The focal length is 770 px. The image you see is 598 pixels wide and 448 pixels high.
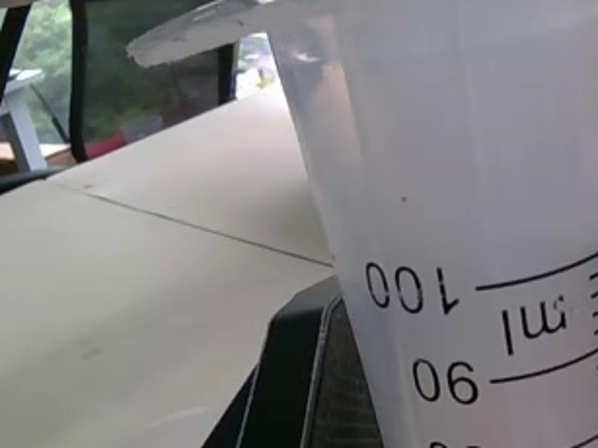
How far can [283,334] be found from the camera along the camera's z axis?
77mm

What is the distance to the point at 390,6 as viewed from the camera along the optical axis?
0.064 metres

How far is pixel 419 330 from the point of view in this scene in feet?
0.236

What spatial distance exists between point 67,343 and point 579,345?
1.113 feet

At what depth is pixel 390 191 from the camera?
69mm

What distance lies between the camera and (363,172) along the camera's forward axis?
0.070 meters

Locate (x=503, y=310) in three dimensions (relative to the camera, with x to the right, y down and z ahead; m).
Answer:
(0.019, 0.008, 0.069)

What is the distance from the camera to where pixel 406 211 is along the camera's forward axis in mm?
69

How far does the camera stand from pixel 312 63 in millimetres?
69

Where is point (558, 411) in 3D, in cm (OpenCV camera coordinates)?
(2.5, 1.9, 7.2)

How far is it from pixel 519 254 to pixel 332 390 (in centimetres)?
2.2

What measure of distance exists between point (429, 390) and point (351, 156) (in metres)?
0.024

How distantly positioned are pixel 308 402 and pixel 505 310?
0.065 feet

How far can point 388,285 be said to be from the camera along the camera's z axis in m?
0.072

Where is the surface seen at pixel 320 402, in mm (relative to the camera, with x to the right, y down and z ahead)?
(2, 16, 68)

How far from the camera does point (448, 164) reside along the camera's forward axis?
0.217ft

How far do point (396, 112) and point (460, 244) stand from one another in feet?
0.043
